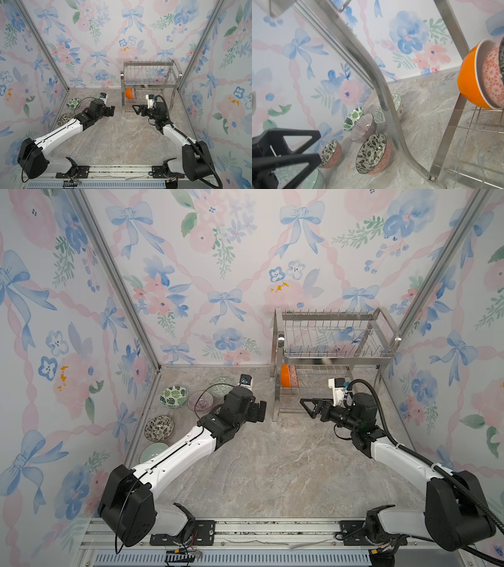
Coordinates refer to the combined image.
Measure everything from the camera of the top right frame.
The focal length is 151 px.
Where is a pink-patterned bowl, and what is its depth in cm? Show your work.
Pixel: (491, 85)
Edge pixels: (488, 51), (503, 108)
Span in the image = sqrt((503 - 488)**2 + (108 - 51)**2) = 59 px
Real span ~ 8.6 cm
Distance from the camera = focal length * real span / span in the image = 151 * 8.6 / 59 = 22.0 cm
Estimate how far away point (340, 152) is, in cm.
61.4
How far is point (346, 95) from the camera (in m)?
0.828
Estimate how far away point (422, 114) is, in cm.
46.1
